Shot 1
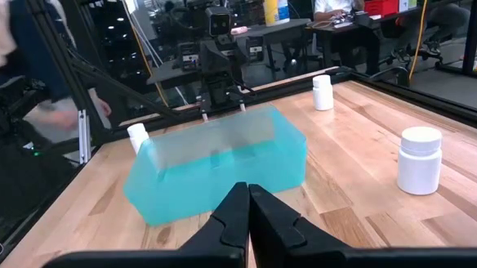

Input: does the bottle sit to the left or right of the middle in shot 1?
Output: right
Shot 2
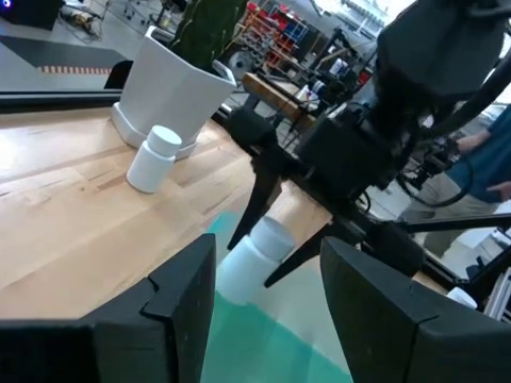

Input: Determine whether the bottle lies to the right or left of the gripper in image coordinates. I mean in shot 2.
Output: left
